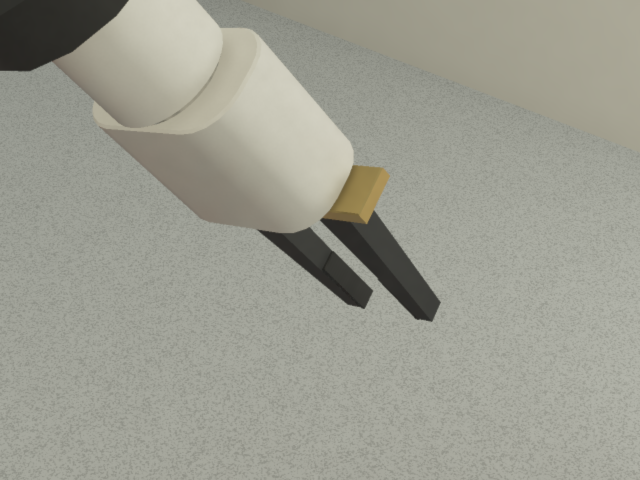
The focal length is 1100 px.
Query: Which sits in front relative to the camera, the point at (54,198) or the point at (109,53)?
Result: The point at (109,53)
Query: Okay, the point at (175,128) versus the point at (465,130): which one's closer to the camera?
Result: The point at (175,128)
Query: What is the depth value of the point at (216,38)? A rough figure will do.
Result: 34 cm
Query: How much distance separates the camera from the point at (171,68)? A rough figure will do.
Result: 33 cm
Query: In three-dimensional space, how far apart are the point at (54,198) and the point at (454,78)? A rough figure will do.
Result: 132 cm
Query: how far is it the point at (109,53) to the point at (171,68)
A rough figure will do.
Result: 2 cm
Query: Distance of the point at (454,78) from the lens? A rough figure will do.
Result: 338 cm
